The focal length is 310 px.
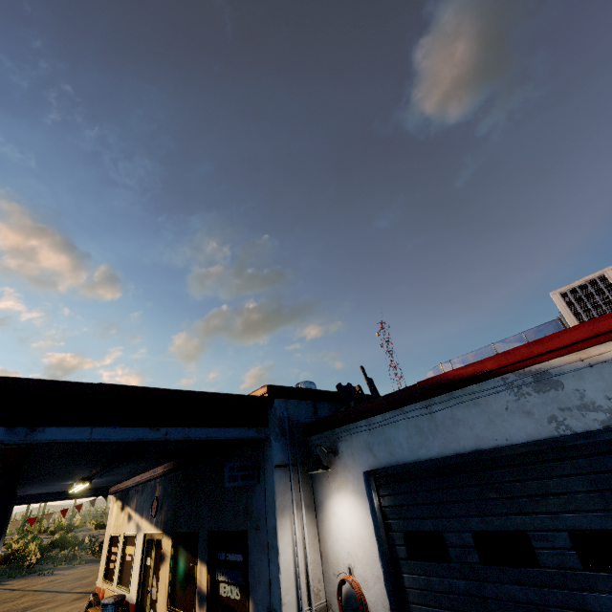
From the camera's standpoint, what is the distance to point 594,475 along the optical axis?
326 cm

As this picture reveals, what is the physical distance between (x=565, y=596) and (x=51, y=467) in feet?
32.1

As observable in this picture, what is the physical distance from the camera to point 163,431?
4.88 metres

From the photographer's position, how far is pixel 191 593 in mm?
6996

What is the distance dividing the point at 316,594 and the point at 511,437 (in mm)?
4252

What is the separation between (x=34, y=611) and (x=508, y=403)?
21284 mm

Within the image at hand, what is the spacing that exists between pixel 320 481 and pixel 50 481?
9294 mm

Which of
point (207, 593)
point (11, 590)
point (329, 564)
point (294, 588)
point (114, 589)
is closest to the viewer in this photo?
point (294, 588)

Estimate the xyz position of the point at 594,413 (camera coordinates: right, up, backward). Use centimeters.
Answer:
(307, -114, -325)

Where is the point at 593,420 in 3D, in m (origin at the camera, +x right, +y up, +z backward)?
(3.05, -1.21, -3.25)

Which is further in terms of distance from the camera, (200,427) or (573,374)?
(200,427)

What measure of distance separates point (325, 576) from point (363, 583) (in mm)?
887

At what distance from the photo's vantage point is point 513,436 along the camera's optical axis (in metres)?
3.75

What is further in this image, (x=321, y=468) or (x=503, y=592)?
(x=321, y=468)

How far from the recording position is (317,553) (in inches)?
217

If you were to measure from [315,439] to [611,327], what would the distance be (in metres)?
5.00

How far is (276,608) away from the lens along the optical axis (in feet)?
15.9

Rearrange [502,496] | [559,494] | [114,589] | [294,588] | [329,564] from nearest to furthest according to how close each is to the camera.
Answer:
[559,494]
[502,496]
[294,588]
[329,564]
[114,589]

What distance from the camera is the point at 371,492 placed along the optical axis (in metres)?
5.15

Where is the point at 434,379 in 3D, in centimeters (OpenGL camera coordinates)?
(193, -110, -459)

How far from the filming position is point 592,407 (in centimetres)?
328

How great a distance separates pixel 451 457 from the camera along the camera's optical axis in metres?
4.34

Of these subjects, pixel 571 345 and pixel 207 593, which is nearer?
pixel 571 345
